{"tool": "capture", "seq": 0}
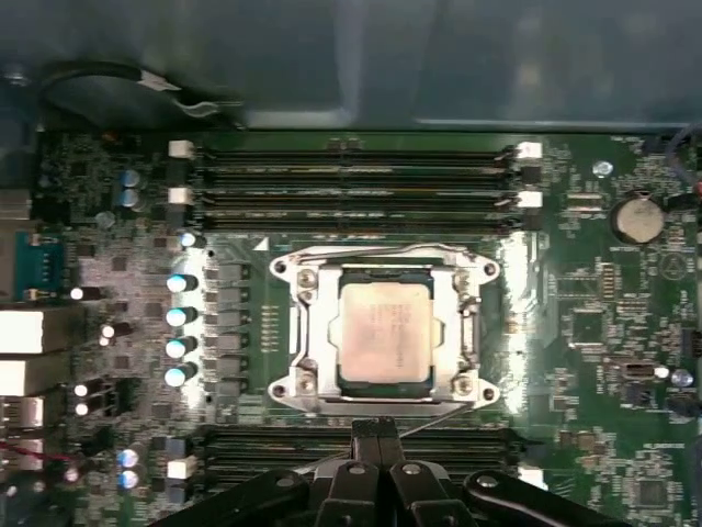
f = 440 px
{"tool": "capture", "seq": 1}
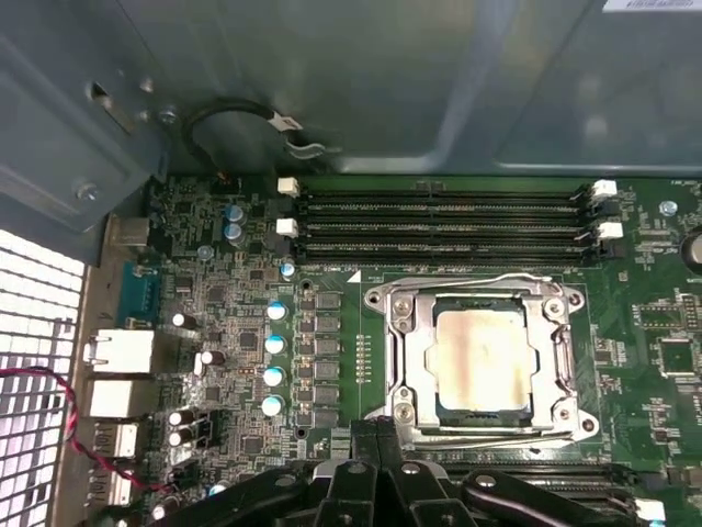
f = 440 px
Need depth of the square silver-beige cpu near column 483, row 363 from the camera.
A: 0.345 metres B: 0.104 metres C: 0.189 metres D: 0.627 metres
C: 0.189 metres
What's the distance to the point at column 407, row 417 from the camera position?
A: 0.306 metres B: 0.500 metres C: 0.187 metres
C: 0.187 metres
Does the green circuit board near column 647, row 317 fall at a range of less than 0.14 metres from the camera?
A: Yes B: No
B: No
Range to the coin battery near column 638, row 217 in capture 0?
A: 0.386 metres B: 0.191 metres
B: 0.191 metres
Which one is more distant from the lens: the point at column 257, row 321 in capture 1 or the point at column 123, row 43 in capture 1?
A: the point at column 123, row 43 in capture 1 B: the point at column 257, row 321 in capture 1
B: the point at column 257, row 321 in capture 1
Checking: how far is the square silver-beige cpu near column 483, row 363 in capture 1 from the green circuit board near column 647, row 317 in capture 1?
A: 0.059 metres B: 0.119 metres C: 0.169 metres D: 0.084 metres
D: 0.084 metres
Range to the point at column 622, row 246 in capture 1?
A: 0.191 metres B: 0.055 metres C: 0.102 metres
A: 0.191 metres
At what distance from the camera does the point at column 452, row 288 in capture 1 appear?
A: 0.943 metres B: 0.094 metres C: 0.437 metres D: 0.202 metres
D: 0.202 metres
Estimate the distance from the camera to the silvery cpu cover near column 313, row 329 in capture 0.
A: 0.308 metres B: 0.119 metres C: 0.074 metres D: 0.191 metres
D: 0.191 metres
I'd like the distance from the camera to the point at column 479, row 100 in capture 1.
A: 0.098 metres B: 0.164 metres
B: 0.164 metres
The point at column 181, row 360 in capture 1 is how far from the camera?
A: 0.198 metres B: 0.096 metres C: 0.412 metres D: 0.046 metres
A: 0.198 metres
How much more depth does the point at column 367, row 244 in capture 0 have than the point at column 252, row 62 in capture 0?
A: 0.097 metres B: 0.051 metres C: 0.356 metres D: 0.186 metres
B: 0.051 metres
